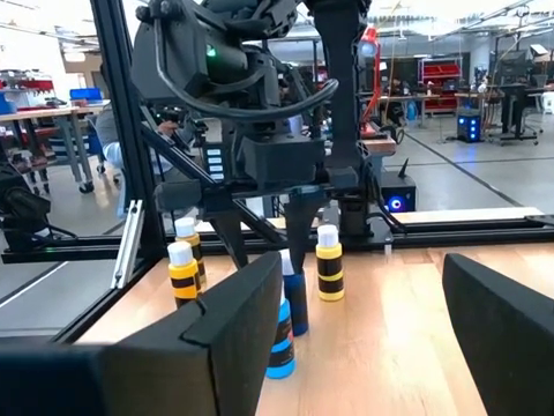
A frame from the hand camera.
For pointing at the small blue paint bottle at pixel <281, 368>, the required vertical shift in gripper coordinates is down.
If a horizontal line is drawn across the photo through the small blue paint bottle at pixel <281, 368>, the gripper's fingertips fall above it.
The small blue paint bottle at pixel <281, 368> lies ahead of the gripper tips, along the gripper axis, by 19 centimetres.
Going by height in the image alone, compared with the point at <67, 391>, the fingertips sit higher.
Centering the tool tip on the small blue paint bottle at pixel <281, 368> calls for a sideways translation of 6 centimetres left.
